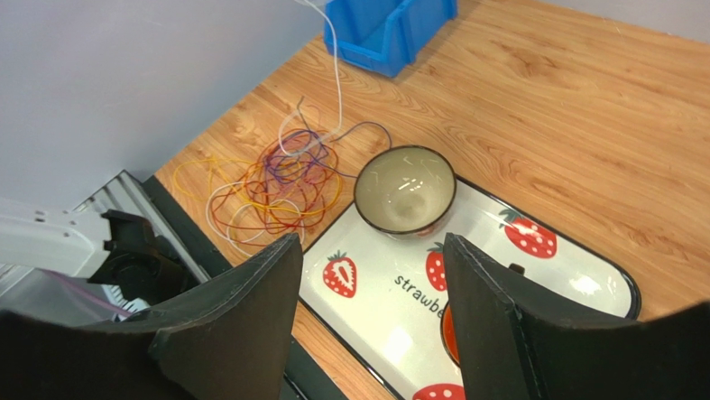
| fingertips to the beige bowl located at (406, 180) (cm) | 39.3 |
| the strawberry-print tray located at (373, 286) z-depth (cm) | 50.0 |
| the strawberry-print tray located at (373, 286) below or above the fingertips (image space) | below |
